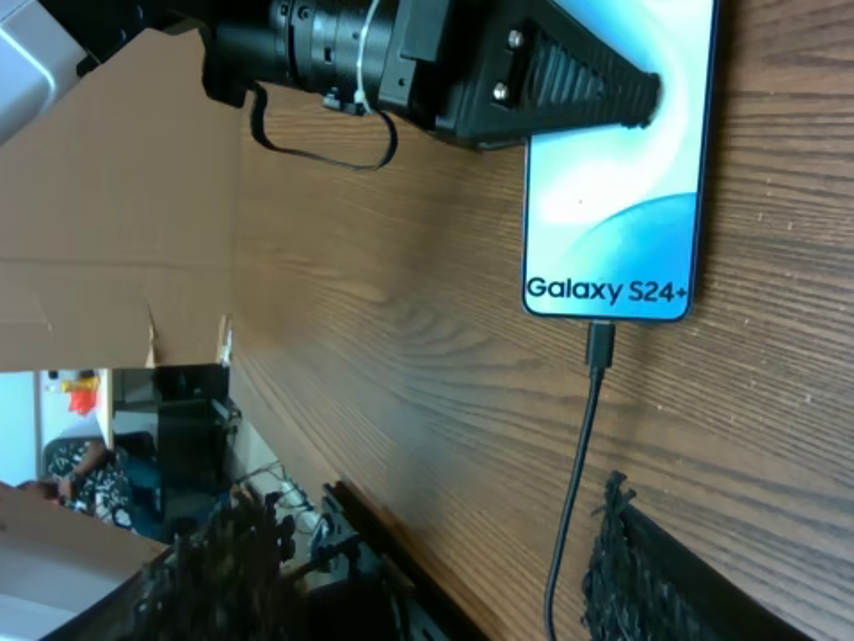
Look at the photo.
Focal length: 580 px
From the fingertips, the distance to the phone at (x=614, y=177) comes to eight inches.
